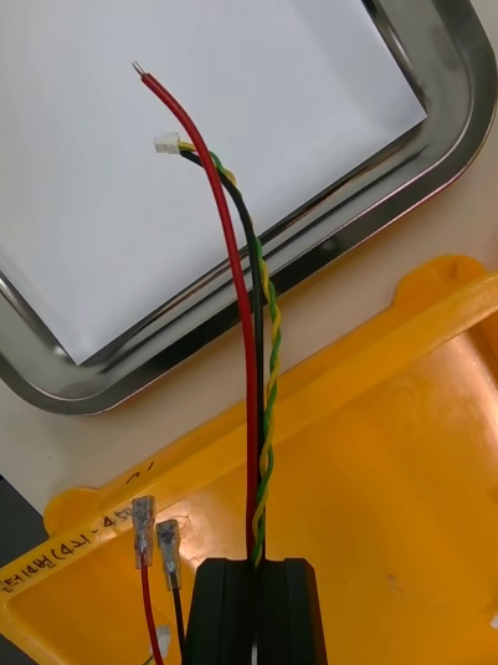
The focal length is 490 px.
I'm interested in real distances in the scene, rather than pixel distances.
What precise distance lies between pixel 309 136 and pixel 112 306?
12.8 centimetres

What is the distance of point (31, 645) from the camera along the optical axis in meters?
0.25

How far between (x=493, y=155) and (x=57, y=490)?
30.3cm

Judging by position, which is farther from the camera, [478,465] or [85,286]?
[478,465]

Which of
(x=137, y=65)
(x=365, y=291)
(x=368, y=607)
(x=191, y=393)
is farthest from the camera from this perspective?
(x=368, y=607)

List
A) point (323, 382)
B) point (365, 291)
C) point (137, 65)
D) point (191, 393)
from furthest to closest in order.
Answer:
point (191, 393)
point (365, 291)
point (137, 65)
point (323, 382)

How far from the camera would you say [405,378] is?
0.26 meters

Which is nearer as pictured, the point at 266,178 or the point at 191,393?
the point at 266,178

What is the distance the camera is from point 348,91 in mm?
218

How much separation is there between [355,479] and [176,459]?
0.12m

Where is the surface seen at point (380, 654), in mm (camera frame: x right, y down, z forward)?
(92, 224, 335)

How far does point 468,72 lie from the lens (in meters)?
0.19

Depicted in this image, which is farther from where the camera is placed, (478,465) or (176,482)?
(478,465)

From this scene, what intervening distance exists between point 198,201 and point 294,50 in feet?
0.26

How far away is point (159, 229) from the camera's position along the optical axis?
0.789 feet

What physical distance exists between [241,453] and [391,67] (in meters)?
0.18

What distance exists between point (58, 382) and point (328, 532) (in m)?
0.18

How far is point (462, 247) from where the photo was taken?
0.24m

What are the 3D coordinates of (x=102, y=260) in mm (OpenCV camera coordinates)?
(-73, -36, 246)

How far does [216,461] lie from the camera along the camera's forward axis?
0.21 metres

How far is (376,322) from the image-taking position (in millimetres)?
239

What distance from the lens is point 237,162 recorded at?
0.23m

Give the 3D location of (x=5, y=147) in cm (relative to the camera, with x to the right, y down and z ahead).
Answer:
(-11.4, -8.7, 23.0)
